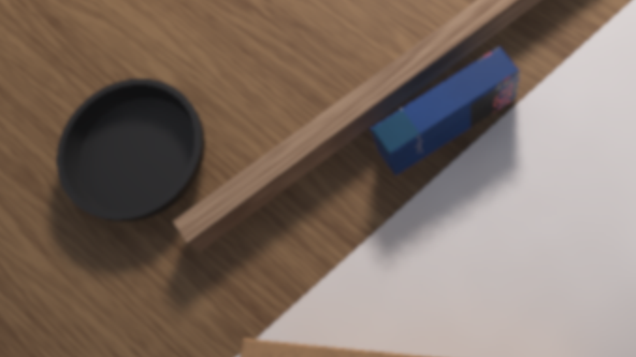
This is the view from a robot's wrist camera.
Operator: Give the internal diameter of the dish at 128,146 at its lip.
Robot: around 6.4cm
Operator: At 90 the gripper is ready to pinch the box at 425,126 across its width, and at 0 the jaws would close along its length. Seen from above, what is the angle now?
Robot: around 32°
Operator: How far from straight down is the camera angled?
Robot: around 21°
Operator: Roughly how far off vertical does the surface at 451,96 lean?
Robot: around 90°
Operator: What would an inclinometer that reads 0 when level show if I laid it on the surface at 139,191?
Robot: around 0°
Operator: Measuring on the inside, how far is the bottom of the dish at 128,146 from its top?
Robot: around 1.1cm
